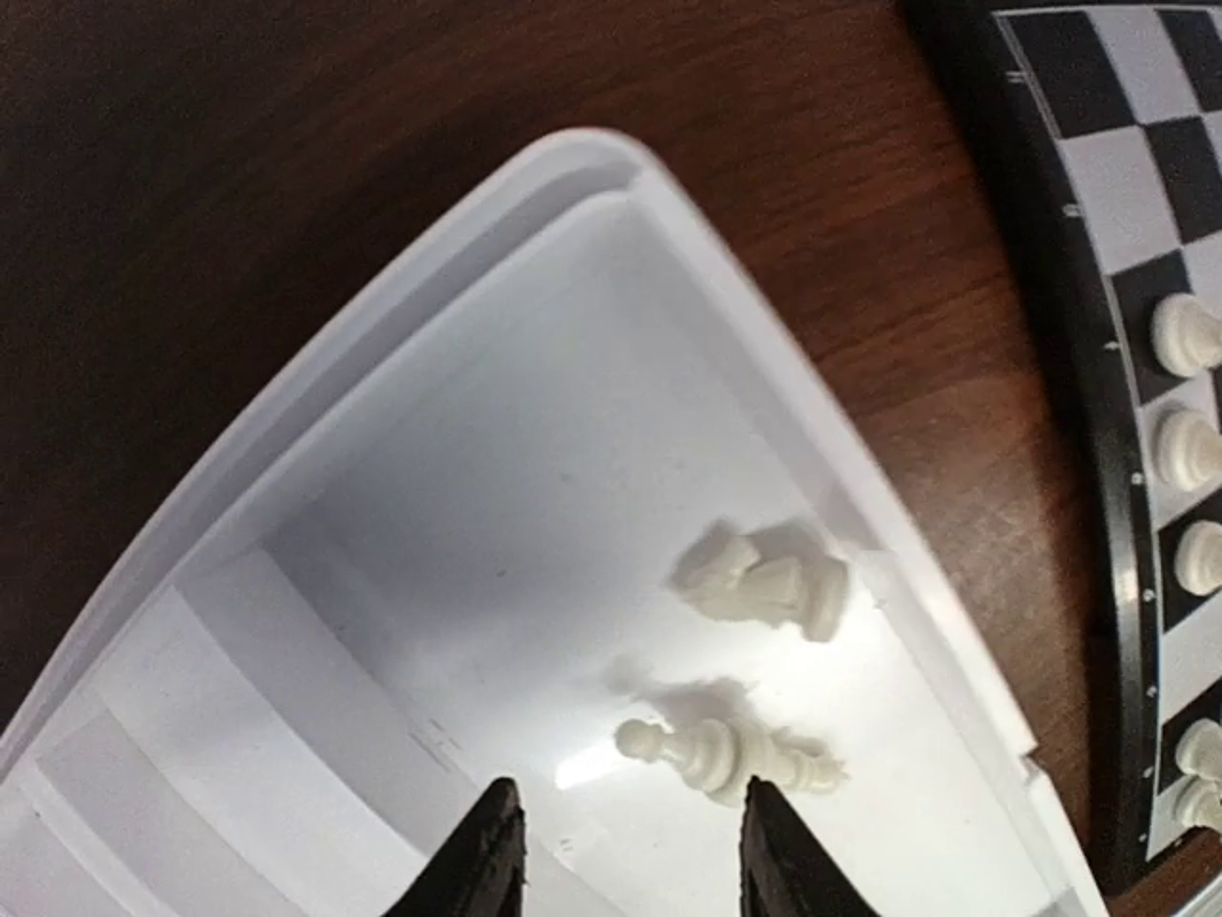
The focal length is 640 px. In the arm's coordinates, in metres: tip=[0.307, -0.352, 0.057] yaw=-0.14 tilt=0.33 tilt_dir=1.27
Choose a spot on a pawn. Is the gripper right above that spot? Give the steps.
Pawn: at (1186, 444)
Where the gripper would land: (625, 705)
Offset right in the image ≈ 0.128 m
Offset up in the image ≈ 0.058 m
Image right, in the arm's axes = (cos(yaw), sin(yaw)) = (cos(-0.14), sin(-0.14)) = (0.990, -0.140)
Image up, in the arm's axes = (-sin(yaw), cos(yaw)) = (0.140, 0.990)
Move = offset right × image right + offset up × image up = 0.128 × (0.990, -0.140) + 0.058 × (0.140, 0.990) = (0.135, 0.040) m
Goal = tip + move = (0.307, -0.352) + (0.135, 0.040) = (0.442, -0.312) m
Distance to move = √(0.135² + 0.040²) = 0.141 m
Lined up (within 0.02 m)? 0.141 ≥ 0.02, so no
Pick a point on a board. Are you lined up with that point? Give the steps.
Board: at (1089, 104)
Where the gripper would land: (625, 705)
Offset right in the image ≈ 0.106 m
Offset up in the image ≈ 0.137 m
Image right, in the arm's axes = (cos(yaw), sin(yaw)) = (cos(-0.14), sin(-0.14)) = (0.990, -0.140)
Image up, in the arm's axes = (-sin(yaw), cos(yaw)) = (0.140, 0.990)
Move = offset right × image right + offset up × image up = 0.106 × (0.990, -0.140) + 0.137 × (0.140, 0.990) = (0.124, 0.121) m
Goal = tip + move = (0.307, -0.352) + (0.124, 0.121) = (0.431, -0.231) m
Distance to move = √(0.124² + 0.121²) = 0.173 m
Lined up (within 0.02 m)? 0.173 ≥ 0.02, so no
